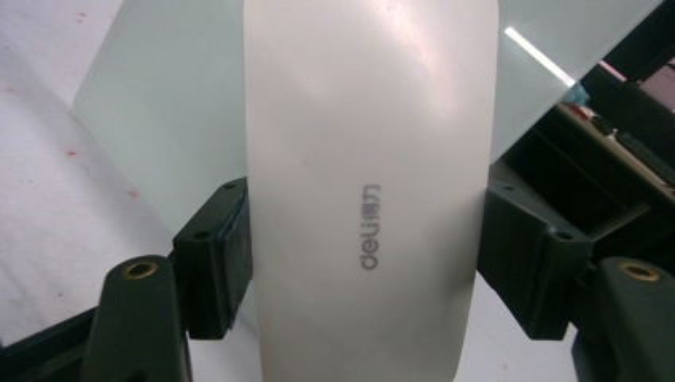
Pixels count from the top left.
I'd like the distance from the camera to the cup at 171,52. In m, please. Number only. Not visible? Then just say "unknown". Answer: unknown
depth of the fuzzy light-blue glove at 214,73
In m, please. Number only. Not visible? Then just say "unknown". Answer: unknown
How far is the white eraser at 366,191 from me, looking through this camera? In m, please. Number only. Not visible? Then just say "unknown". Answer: 0.086
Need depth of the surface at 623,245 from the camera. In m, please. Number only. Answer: 1.319
